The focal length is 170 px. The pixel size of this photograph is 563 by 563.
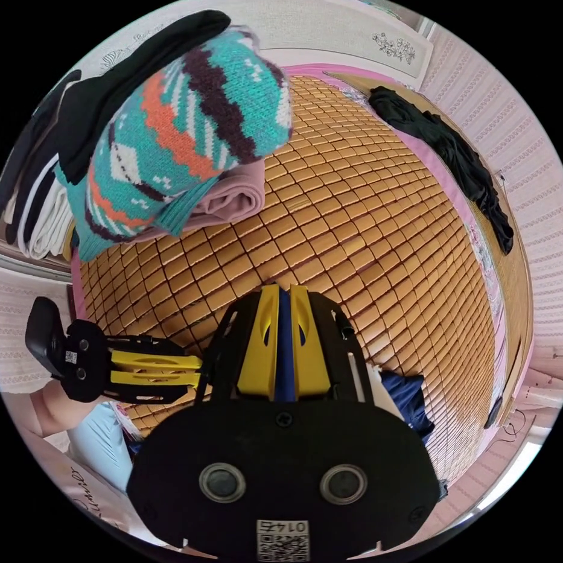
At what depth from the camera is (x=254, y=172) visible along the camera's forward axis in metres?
0.178

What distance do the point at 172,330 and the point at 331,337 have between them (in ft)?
0.668

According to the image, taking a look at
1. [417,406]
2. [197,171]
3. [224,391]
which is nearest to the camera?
[224,391]

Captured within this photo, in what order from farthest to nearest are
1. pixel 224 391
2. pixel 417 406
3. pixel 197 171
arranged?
pixel 417 406 → pixel 197 171 → pixel 224 391

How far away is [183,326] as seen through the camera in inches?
7.53

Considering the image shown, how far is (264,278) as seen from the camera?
0.666ft

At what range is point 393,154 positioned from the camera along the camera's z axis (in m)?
0.247

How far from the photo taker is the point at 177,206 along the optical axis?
0.145 m

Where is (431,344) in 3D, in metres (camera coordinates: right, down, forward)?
(0.243, 0.100, 0.196)

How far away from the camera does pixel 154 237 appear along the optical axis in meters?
0.197

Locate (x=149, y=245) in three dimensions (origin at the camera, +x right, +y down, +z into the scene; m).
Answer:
(-0.195, -0.055, 0.206)

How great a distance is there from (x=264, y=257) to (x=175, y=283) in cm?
12.1

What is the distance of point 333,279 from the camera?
0.670ft

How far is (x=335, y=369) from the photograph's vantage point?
0.204 ft

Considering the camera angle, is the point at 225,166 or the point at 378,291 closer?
the point at 225,166

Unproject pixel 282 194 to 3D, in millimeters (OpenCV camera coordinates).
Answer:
(0, -122, 221)

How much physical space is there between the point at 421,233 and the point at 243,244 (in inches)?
11.19

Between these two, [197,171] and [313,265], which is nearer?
[197,171]

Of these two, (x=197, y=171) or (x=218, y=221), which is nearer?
(x=197, y=171)

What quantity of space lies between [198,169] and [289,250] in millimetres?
136

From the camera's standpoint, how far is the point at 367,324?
0.197 m

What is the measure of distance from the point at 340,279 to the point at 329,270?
0.68 inches

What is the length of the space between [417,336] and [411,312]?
40 millimetres
